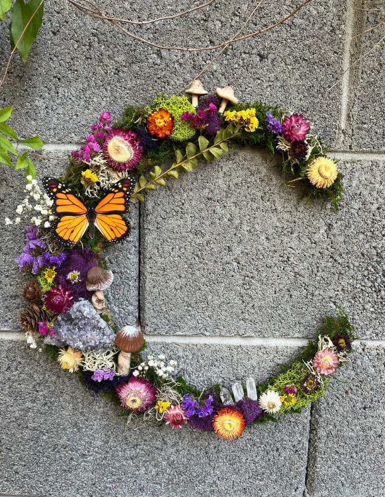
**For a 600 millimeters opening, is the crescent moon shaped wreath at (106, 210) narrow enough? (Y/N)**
Y.

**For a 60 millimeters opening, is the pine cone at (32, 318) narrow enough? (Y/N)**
Y.

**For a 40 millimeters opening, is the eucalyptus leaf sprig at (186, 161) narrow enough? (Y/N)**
Y.

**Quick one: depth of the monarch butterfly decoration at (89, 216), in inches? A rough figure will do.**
19 inches.

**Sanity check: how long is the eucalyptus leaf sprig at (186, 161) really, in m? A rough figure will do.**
0.14 meters.

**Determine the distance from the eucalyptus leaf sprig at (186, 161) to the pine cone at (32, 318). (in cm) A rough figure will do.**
25 centimeters.

